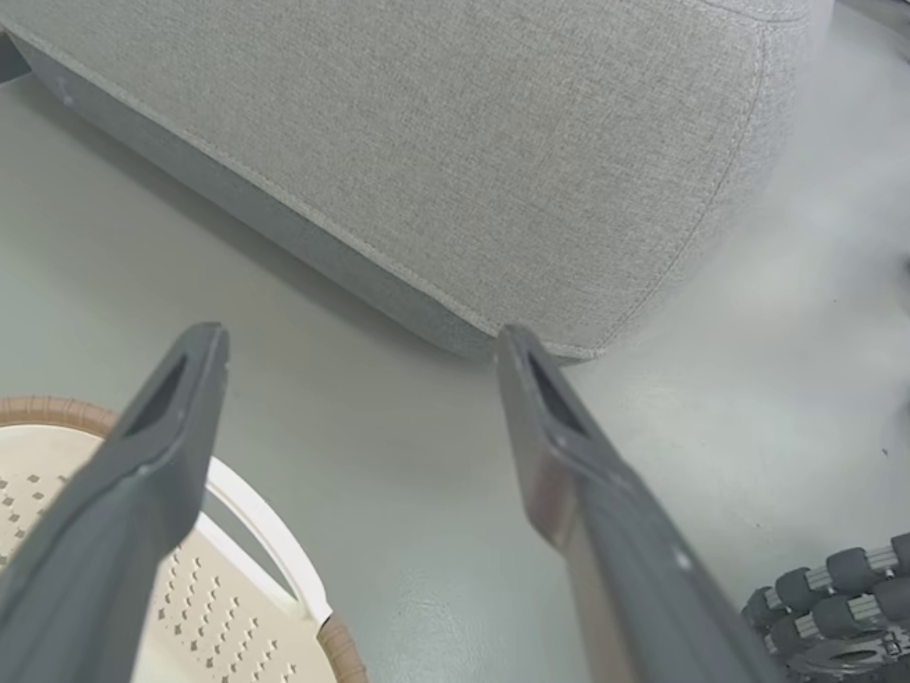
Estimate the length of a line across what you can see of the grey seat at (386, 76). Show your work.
True span ≈ 49.9 cm
Edges: (39, 76), (806, 76)
Span in the image = 806 - 39 = 767 px
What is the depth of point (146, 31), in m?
0.415
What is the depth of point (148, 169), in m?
0.575
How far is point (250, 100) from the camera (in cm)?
40.4
